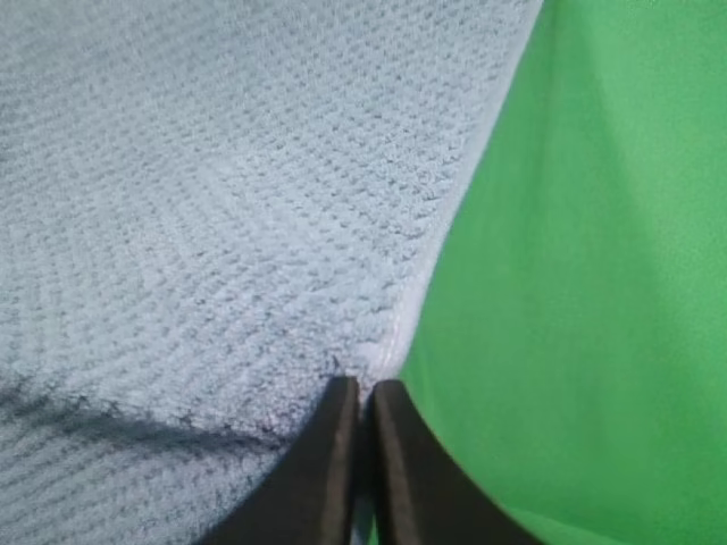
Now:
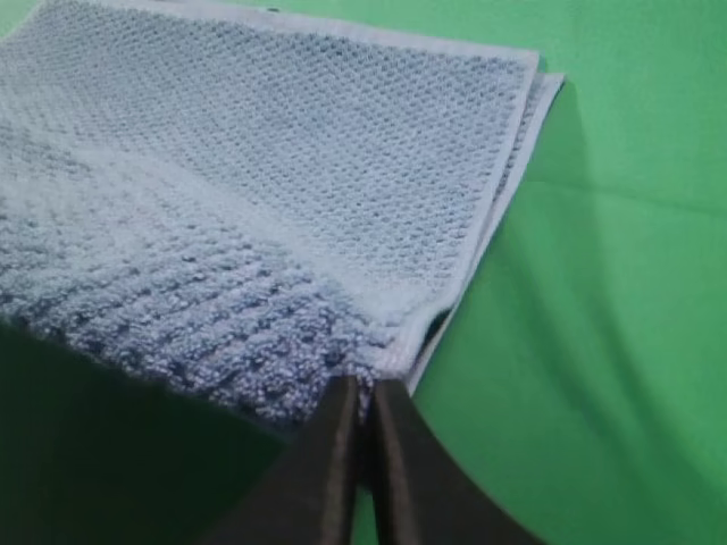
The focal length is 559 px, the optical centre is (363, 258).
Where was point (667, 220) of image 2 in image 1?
out of view
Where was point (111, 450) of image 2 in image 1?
out of view
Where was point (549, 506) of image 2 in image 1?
out of view
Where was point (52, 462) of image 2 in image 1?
out of view
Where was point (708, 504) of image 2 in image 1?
out of view
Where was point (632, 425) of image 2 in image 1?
out of view
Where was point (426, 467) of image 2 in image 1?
on the gripper
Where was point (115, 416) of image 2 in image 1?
out of view
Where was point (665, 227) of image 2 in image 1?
out of view
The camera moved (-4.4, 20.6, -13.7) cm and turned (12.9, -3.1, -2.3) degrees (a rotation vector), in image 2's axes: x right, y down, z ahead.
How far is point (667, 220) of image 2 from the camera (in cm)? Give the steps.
Same point in image 1: out of view, so can't triangulate
Depth by eye ≈ 32.1 cm
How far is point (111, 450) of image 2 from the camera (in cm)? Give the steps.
Same point in image 1: out of view, so can't triangulate
Depth by eye ≈ 30.5 cm
